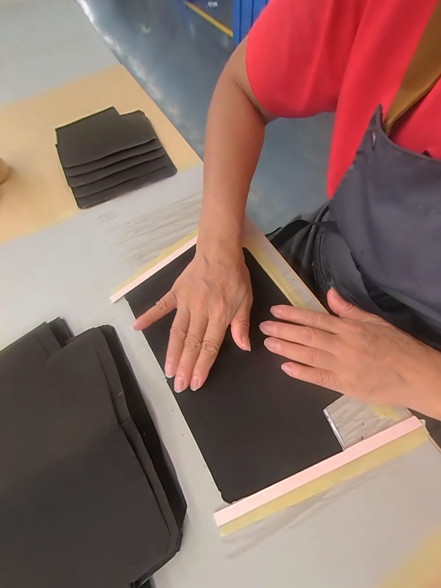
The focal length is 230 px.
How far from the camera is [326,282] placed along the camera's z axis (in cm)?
37.0

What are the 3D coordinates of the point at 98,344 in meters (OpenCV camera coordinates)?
(-0.141, 0.058, 0.265)

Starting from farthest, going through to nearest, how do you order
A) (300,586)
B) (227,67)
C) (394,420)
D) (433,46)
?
1. (227,67)
2. (394,420)
3. (300,586)
4. (433,46)

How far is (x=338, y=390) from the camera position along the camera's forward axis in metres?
0.239

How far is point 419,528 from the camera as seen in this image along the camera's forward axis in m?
0.200

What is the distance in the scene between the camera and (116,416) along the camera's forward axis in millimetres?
227

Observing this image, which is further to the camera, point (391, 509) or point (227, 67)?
point (227, 67)

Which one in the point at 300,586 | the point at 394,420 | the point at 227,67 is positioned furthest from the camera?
the point at 227,67

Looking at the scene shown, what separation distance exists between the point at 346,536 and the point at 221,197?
35.6 centimetres

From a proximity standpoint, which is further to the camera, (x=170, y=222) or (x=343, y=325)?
(x=170, y=222)

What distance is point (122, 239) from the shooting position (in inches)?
13.52

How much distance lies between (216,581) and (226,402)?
0.187 meters

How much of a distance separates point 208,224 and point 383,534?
342 mm

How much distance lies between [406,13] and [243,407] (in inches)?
17.10

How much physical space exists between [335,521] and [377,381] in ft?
0.427

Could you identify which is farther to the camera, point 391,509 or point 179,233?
point 179,233

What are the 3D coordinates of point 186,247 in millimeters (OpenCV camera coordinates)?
(-49, -67, 328)

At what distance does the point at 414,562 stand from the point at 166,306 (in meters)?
0.315

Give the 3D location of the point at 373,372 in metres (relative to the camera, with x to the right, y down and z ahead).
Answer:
(0.147, 0.076, 0.221)

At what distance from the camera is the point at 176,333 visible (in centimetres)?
25.5

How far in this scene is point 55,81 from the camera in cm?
80.5

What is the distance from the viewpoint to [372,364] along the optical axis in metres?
0.221

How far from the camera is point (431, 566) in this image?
7.51 inches
